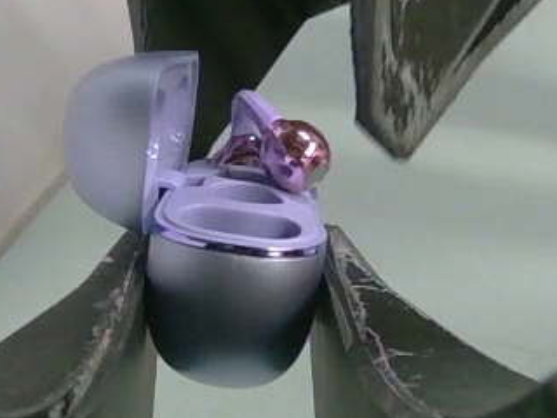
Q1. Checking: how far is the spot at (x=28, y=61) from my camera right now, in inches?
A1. 27.1 in

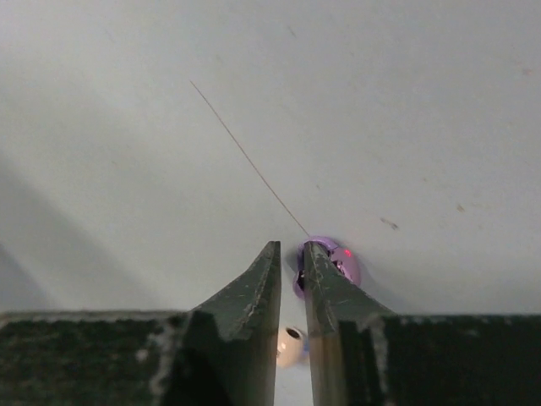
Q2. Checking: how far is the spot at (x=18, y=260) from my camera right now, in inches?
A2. 7.9 in

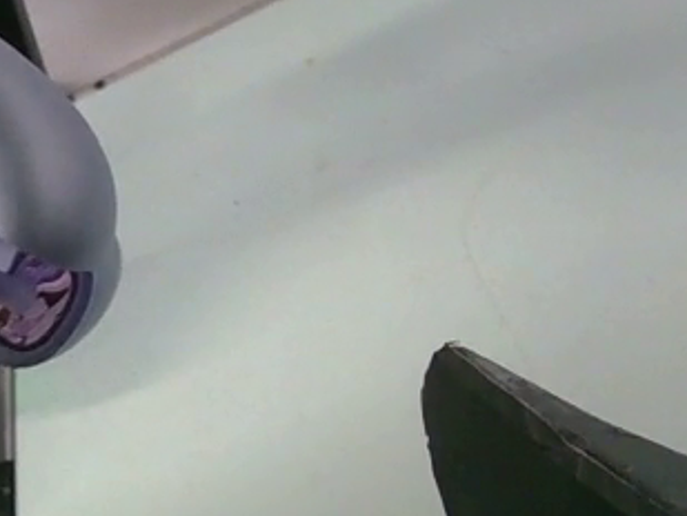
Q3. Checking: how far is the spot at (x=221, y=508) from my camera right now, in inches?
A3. 20.3 in

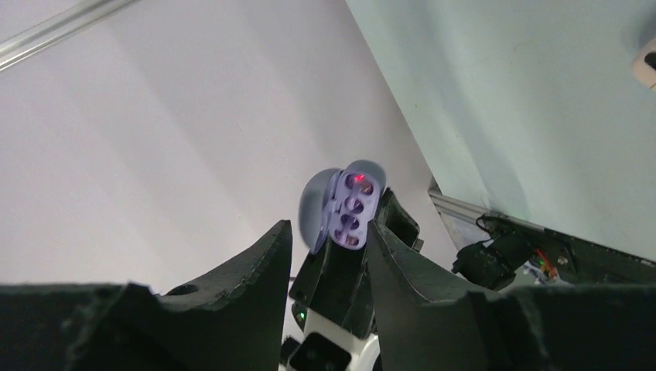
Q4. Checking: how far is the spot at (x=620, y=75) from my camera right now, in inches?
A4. 12.7 in

